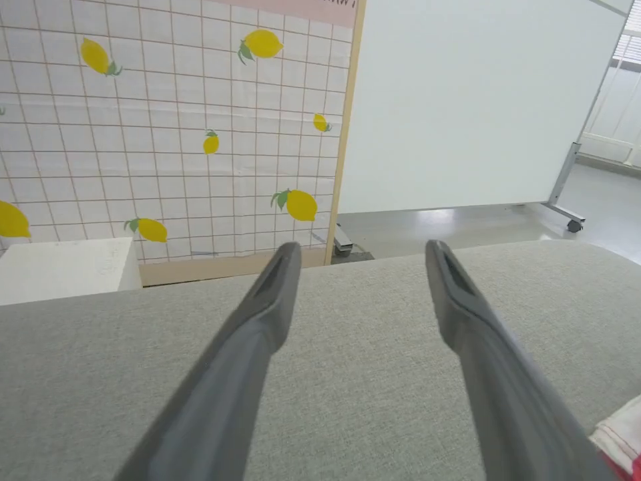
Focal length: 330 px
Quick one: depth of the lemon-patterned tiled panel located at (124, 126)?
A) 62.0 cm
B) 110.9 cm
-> A
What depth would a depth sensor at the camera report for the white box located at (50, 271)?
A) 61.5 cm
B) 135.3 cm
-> A
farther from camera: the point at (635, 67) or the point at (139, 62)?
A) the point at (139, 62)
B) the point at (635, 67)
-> B
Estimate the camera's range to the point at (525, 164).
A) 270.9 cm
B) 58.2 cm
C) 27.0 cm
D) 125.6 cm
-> D
